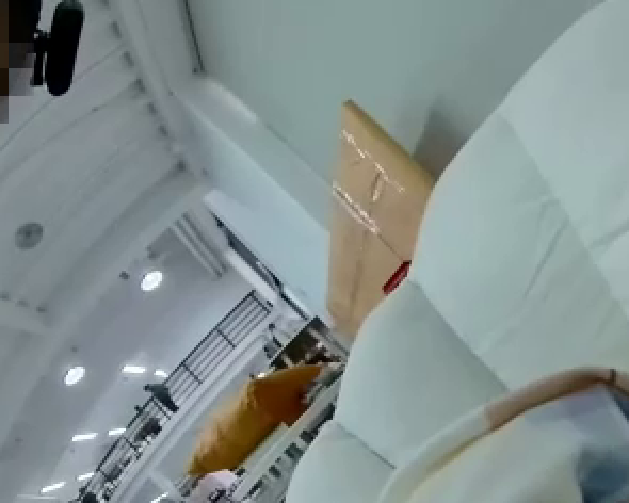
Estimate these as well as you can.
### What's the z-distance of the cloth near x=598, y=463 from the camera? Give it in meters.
It's roughly 0.044 m from the lens.

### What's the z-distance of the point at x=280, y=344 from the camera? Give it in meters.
It's roughly 3.177 m from the lens.

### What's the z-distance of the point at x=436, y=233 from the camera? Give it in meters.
It's roughly 0.419 m from the lens.

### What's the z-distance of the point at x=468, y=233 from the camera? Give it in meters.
It's roughly 0.354 m from the lens.

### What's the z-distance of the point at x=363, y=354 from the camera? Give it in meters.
It's roughly 0.462 m from the lens.

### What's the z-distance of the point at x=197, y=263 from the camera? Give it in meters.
It's roughly 5.720 m from the lens.

